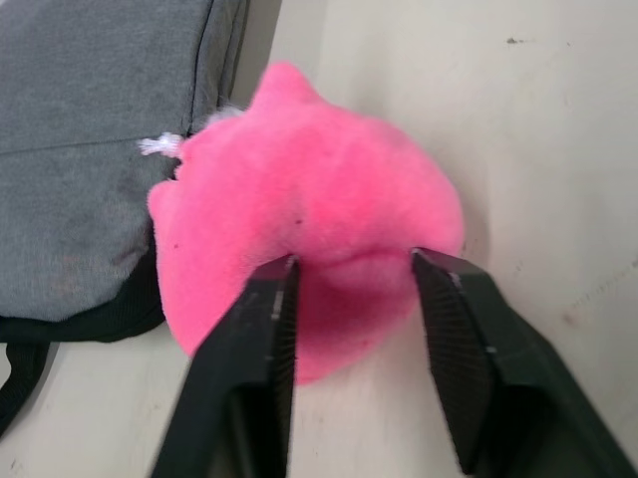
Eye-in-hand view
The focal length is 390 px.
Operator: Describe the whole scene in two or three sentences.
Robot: A soft, bright pink plush object sits on a pale, slightly marked surface between two black gripper fingers. To its left is a grey fabric item with black trim and a black strap.
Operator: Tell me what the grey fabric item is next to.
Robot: The grey fabric item is next to the pink plush object.
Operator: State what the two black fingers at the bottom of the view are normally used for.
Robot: Gripping and holding objects
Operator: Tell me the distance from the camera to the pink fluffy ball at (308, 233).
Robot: roughly 3.7 inches
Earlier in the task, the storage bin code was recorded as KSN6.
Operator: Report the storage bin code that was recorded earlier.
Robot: KSN6
